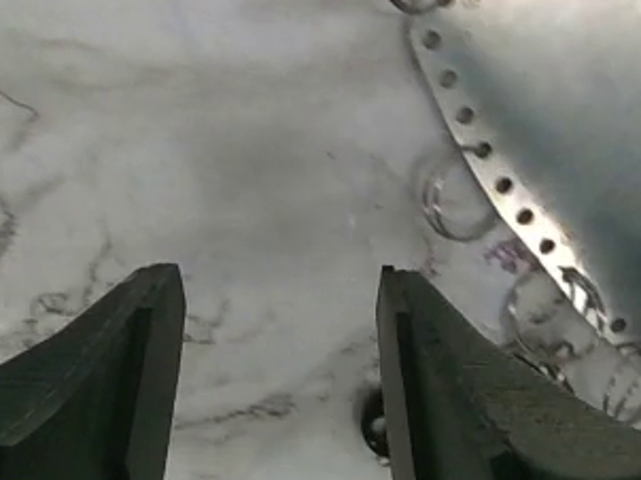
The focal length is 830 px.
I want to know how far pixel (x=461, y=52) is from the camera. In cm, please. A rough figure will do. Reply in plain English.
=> Pixel (x=461, y=52) appears at a camera distance of 19 cm.
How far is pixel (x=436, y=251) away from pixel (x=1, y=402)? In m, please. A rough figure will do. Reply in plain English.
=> A straight line from pixel (x=436, y=251) to pixel (x=1, y=402) would be 0.13 m long.
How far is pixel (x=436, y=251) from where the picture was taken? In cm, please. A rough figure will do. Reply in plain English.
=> The distance from the camera to pixel (x=436, y=251) is 21 cm.
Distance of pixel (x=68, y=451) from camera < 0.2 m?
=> Yep.
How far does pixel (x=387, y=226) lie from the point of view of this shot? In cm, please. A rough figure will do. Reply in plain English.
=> The range from the camera to pixel (x=387, y=226) is 20 cm.
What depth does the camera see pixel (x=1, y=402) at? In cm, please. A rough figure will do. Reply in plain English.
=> The distance from the camera to pixel (x=1, y=402) is 9 cm.
